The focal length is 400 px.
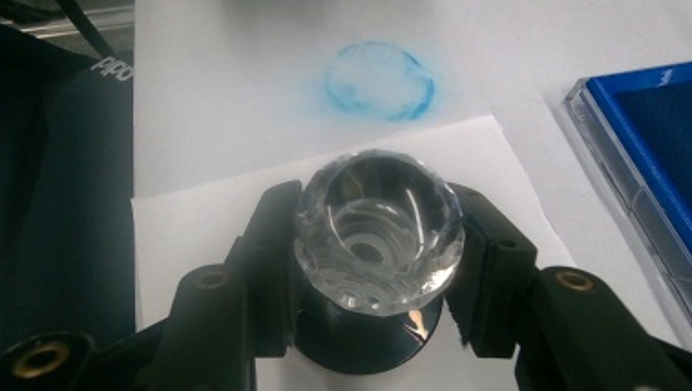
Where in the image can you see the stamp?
(375, 232)

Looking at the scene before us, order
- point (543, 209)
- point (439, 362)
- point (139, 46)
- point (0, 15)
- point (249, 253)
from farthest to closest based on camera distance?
point (0, 15) > point (139, 46) > point (543, 209) > point (439, 362) > point (249, 253)

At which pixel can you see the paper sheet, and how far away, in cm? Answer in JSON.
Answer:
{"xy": [216, 232], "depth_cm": 14.2}

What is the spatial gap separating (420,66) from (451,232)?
0.387 feet

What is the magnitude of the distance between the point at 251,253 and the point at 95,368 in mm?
31

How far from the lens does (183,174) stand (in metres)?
0.15

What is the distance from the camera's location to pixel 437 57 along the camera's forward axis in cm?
18.5

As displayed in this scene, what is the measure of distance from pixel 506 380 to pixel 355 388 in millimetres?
48

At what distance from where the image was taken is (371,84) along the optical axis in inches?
6.93

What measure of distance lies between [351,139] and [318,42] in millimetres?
56

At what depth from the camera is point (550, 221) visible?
0.493 feet

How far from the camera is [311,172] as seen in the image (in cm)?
15.5

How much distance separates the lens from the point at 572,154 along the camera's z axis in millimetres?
165

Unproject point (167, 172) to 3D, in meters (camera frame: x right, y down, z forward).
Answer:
(-0.069, -0.009, 0.152)

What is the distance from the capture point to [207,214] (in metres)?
0.14

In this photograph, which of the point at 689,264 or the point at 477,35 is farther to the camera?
the point at 477,35

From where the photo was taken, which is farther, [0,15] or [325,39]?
[0,15]

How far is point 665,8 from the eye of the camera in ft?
0.68

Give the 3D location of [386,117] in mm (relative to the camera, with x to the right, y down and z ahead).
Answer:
(17, -33, 169)
